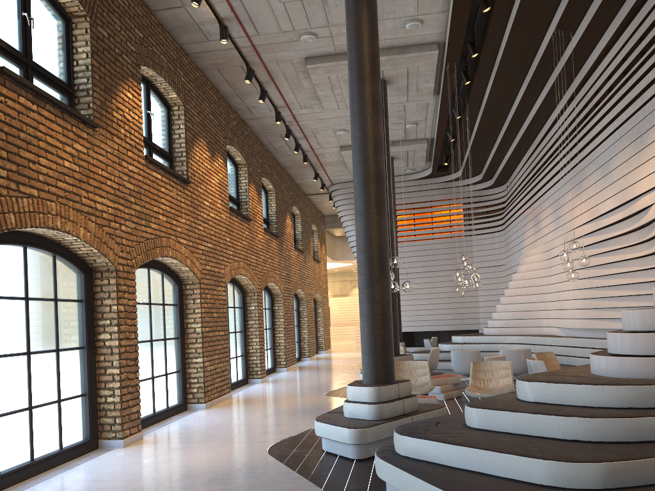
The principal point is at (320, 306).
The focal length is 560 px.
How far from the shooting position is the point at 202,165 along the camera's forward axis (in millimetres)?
10205

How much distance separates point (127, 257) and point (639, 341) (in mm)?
5816

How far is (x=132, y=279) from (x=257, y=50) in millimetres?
4868

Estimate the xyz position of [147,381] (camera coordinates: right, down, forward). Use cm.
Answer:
(-261, 112, 847)

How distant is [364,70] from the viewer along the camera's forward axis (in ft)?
20.9

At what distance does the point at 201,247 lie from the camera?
32.7 ft

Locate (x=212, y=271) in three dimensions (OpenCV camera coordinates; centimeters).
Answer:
(-202, -65, 1051)

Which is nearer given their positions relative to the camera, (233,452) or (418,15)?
(233,452)

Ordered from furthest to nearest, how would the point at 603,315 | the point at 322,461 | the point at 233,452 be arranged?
the point at 603,315
the point at 233,452
the point at 322,461

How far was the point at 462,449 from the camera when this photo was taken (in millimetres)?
3938

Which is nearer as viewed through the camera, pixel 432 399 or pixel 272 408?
pixel 432 399

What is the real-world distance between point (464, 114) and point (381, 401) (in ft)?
29.3

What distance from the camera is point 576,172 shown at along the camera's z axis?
979cm

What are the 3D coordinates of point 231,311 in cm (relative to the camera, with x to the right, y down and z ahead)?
(-202, 12, 1267)

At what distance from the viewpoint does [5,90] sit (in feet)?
16.9

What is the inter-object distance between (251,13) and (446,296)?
1200cm

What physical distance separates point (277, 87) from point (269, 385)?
640 cm

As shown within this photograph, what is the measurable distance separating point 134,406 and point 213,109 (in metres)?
6.34

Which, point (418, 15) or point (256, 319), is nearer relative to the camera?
point (418, 15)

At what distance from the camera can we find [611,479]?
11.0 feet

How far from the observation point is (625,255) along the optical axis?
8.50 m

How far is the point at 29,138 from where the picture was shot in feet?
17.9

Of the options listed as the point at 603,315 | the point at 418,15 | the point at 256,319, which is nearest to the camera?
the point at 418,15
